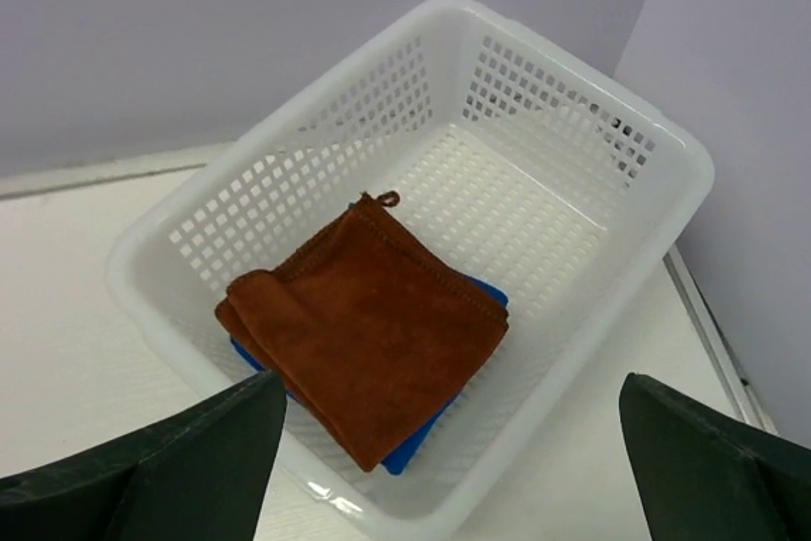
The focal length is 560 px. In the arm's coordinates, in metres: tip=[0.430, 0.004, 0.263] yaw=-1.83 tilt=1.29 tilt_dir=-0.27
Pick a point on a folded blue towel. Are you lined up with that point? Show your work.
Folded blue towel: pixel (414, 444)
Going straight down, the gripper lands at: (432, 481)
Error right in the picture ≈ -0.012 m
Error up in the picture ≈ 0.021 m
Picture right, in the arm's axes = (cos(yaw), sin(yaw)) = (cos(-1.83), sin(-1.83)) = (-0.256, -0.967)
Picture up, in the arm's axes = (-sin(yaw), cos(yaw)) = (0.967, -0.256)
Move = error right * picture right + error up * picture up = -0.012 * (-0.256, -0.967) + 0.021 * (0.967, -0.256) = (0.023, 0.006) m
Target = tip + move = (0.430, 0.004) + (0.023, 0.006) = (0.453, 0.010) m
Distance to move = sqrt(0.023^2 + 0.006^2) = 0.024 m
Lined up (within 0.02 m)? 0.024 >= 0.02, so no
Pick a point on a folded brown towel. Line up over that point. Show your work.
Folded brown towel: pixel (373, 323)
Going straight down, the gripper lands at: (432, 481)
Error right in the picture ≈ -0.041 m
Error up in the picture ≈ 0.101 m
Picture right, in the arm's axes = (cos(yaw), sin(yaw)) = (cos(-1.83), sin(-1.83)) = (-0.256, -0.967)
Picture up, in the arm's axes = (-sin(yaw), cos(yaw)) = (0.967, -0.256)
Move = error right * picture right + error up * picture up = -0.041 * (-0.256, -0.967) + 0.101 * (0.967, -0.256) = (0.108, 0.014) m
Target = tip + move = (0.430, 0.004) + (0.108, 0.014) = (0.538, 0.018) m
Distance to move = sqrt(0.108^2 + 0.014^2) = 0.109 m
Already lined up (within 0.02 m)? 0.109 >= 0.02, so no
